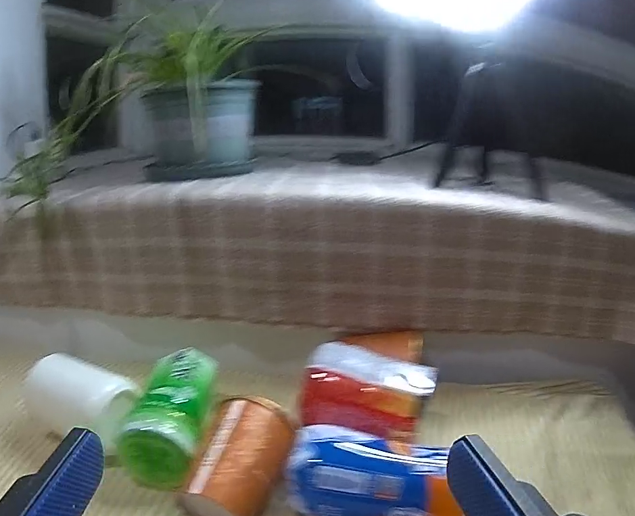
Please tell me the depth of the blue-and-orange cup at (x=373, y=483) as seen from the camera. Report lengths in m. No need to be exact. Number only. 0.23
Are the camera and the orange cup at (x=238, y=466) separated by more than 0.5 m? no
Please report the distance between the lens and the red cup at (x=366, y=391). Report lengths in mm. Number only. 302
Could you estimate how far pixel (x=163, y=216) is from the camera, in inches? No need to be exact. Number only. 16
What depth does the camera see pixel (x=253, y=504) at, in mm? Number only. 239
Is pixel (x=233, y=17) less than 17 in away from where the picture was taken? no
